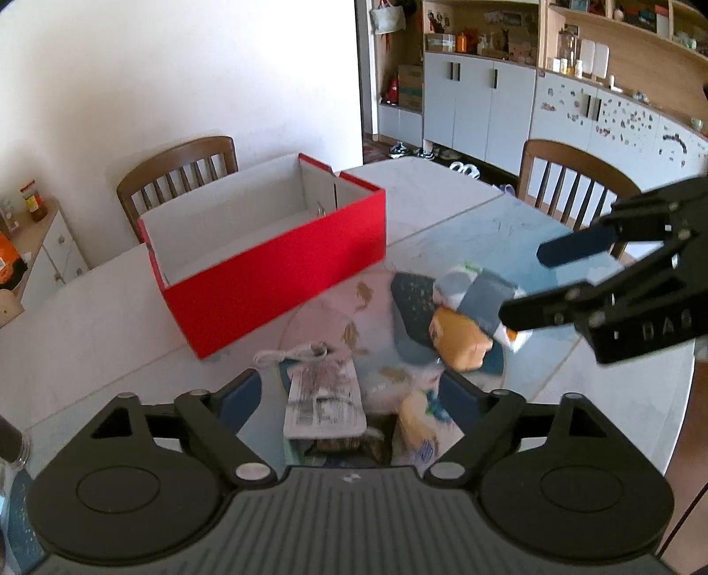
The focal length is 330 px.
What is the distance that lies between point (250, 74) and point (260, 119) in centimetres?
19.2

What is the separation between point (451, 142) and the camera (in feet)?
7.84

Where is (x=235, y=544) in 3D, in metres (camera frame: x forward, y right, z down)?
(0.039, -0.018, 0.039)

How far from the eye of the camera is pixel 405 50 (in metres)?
2.40

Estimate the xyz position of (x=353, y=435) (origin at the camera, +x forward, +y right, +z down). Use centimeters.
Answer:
(24.4, 0.2, 11.1)

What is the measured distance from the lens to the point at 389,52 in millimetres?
2484

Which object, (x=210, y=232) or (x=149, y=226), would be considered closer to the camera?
(x=149, y=226)

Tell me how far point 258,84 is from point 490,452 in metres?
1.30

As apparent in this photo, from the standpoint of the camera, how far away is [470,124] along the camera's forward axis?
7.008 ft

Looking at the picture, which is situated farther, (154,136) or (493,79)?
(493,79)

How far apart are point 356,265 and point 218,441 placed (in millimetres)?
366

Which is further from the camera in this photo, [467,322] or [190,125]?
[190,125]

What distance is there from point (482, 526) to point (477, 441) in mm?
25

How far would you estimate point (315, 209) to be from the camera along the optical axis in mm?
544

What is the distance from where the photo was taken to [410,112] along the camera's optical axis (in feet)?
8.39

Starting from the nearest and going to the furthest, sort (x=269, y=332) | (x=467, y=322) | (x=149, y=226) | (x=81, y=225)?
(x=467, y=322) → (x=269, y=332) → (x=149, y=226) → (x=81, y=225)

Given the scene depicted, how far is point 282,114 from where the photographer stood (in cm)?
113.4

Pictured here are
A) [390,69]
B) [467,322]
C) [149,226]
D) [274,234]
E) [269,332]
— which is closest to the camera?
[467,322]

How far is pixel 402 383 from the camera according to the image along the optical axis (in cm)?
31.4

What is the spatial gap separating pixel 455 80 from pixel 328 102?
56.29 inches

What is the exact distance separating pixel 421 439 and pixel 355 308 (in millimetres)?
193

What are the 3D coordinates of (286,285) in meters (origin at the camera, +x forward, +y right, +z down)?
(0.365, -0.073, -0.011)

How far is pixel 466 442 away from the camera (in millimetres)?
67
